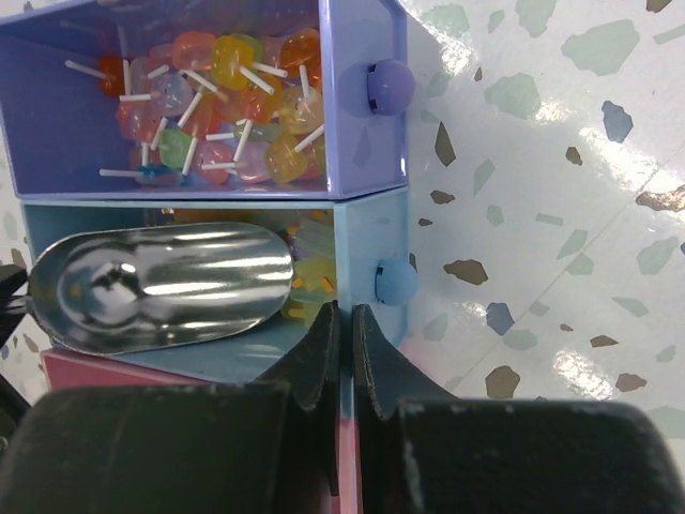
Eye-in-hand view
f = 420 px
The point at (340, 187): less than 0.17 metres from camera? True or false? True.
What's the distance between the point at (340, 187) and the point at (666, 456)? 0.109 metres.
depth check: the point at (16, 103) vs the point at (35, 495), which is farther The point at (16, 103).
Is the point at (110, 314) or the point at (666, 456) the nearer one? The point at (666, 456).
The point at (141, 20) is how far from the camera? 0.178 metres.
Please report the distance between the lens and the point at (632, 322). 0.171 metres.
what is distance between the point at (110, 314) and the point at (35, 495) 0.181 metres.
